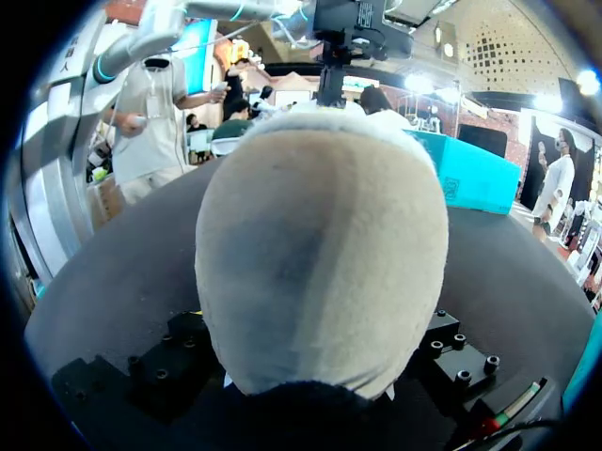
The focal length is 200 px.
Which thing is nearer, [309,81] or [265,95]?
[265,95]

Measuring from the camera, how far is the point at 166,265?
163mm

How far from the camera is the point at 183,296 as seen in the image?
13.3 cm

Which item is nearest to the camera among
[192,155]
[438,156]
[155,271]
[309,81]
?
[155,271]

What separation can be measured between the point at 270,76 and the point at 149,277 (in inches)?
267.43

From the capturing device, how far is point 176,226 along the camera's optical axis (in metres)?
0.231

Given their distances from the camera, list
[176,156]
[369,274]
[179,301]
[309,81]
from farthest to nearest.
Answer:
[309,81] > [176,156] > [179,301] > [369,274]

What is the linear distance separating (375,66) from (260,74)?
3.292 m

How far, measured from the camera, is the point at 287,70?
4.639 m

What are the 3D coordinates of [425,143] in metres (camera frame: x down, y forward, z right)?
(-0.189, 0.348, 0.240)

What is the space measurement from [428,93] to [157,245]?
19.164 feet

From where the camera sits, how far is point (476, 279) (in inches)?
6.23

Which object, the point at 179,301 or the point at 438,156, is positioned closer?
the point at 179,301

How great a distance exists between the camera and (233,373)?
0.050m

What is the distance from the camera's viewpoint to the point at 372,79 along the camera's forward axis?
4.356 m

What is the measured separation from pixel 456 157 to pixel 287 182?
0.392 m

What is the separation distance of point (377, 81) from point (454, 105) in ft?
7.550

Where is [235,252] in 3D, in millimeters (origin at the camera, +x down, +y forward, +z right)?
(5, 45, -19)

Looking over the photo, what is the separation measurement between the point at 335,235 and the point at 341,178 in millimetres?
13

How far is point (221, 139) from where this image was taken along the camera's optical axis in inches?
57.89

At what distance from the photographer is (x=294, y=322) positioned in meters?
0.043

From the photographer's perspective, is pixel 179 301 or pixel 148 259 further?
pixel 148 259

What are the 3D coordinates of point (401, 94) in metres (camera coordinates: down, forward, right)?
(-3.593, 3.923, 2.280)
